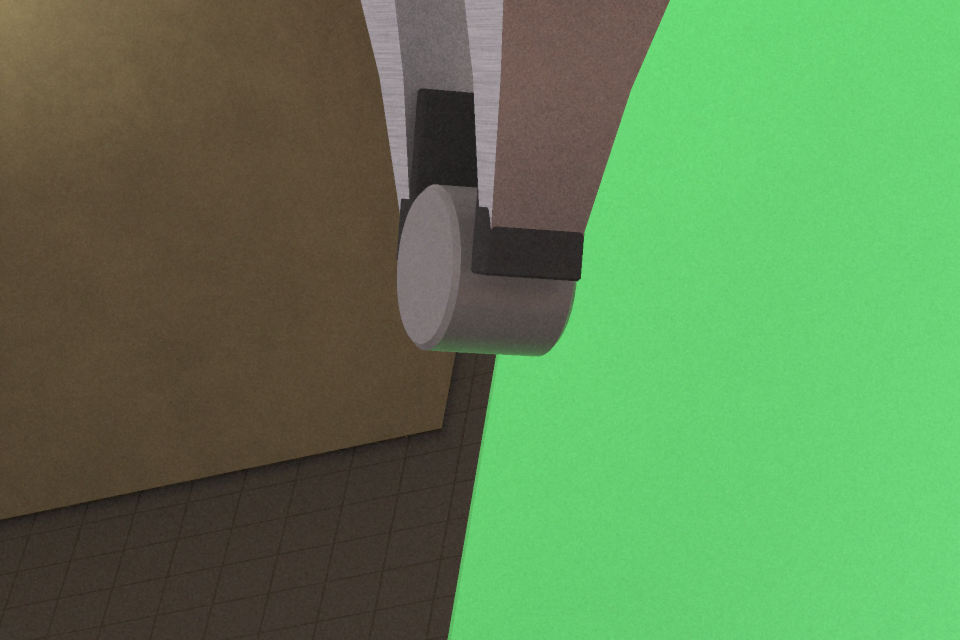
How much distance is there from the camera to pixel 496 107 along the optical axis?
0.610 metres

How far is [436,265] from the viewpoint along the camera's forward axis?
63.2 centimetres

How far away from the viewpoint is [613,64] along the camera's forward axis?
613 millimetres

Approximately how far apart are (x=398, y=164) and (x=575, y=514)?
0.363m

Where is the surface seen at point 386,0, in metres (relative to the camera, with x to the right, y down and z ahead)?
(-0.017, -0.059, 0.654)

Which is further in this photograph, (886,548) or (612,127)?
(886,548)

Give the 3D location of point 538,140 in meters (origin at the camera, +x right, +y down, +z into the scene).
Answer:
(0.010, -0.031, 0.614)

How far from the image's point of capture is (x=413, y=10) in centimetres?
65.2

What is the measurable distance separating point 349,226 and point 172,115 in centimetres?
15.7

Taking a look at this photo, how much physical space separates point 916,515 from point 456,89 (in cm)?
33.8

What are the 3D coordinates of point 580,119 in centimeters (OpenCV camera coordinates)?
(1.8, -3.5, 61.5)

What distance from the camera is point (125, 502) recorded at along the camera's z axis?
280.2cm

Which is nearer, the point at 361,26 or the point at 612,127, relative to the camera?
the point at 612,127

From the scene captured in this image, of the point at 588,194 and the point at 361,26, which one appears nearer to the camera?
the point at 588,194

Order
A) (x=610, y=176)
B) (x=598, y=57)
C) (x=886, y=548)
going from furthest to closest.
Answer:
(x=610, y=176)
(x=886, y=548)
(x=598, y=57)

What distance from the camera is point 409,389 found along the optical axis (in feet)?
8.907

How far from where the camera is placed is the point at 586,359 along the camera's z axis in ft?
3.512

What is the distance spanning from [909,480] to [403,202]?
34.6 cm

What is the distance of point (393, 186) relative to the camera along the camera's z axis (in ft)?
9.000

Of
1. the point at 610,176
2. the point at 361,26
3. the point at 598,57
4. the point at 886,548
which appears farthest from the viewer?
the point at 361,26

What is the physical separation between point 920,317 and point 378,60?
400mm

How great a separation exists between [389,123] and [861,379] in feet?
1.249

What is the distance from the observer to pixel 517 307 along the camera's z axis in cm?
62.9
